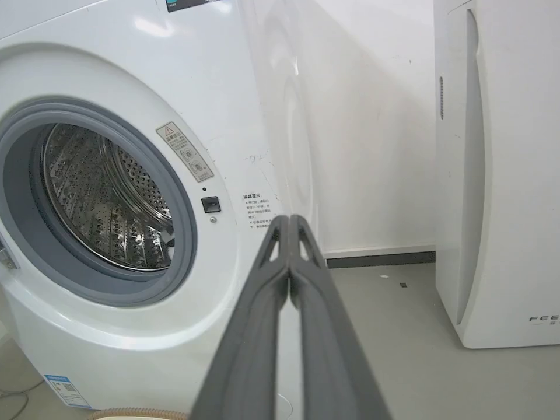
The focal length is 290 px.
**Question:** What is the depth value of pixel x=151, y=77 in cm?
**Answer:** 30.6 cm

**Question:** What is the depth value of pixel x=437, y=318 in cm?
**Answer:** 70.8 cm

**Question:** What is the depth value of pixel x=331, y=64 in cm?
**Answer:** 72.5 cm

**Question:** What is the depth value of pixel x=120, y=367 in cm?
**Answer:** 53.8 cm

**Question:** What is the depth value of pixel x=333, y=254 in cm?
**Answer:** 95.0 cm

**Question:** What is the depth value of pixel x=57, y=120 in cm?
**Answer:** 36.5 cm

**Question:** Pixel x=331, y=64 is how far from pixel x=437, y=318 in cm?
**Answer:** 69.9 cm

